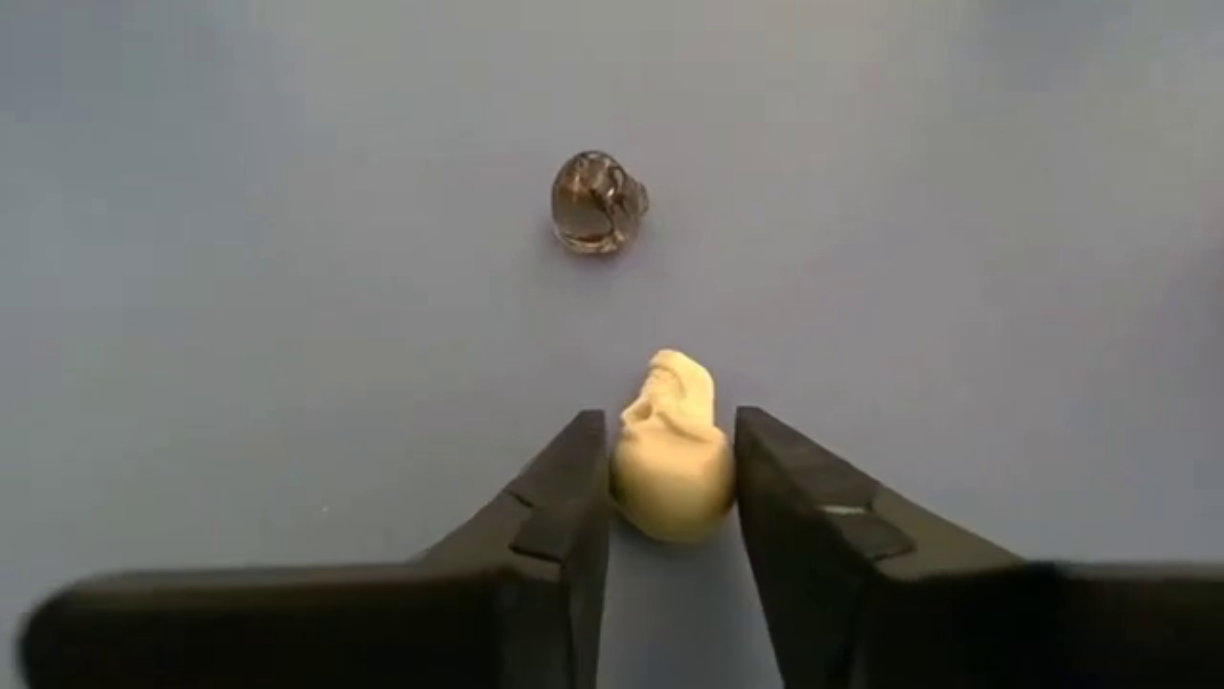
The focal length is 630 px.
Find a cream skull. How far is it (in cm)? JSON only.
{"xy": [674, 466], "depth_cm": 9.9}
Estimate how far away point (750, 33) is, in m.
0.185
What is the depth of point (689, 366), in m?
0.119
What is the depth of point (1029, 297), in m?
0.146
